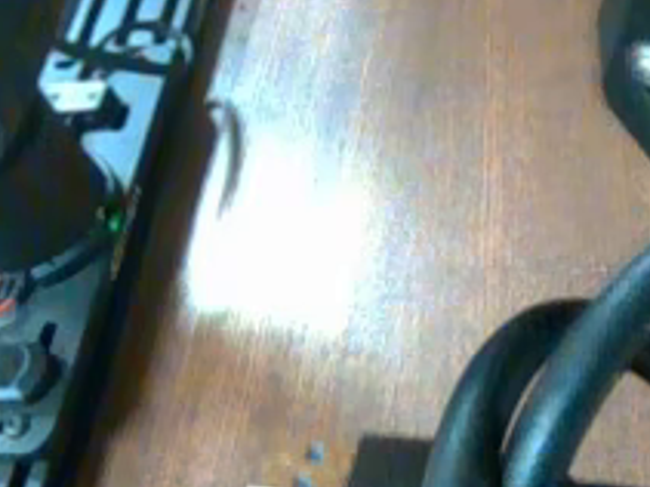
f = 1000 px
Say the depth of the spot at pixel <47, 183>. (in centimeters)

39.4 cm

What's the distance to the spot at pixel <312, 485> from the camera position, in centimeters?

37.2 cm

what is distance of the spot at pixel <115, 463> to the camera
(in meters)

0.401 m

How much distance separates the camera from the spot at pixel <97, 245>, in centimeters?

42.1 cm

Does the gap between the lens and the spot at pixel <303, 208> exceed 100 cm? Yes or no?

no

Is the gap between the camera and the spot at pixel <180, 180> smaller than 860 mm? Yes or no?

yes

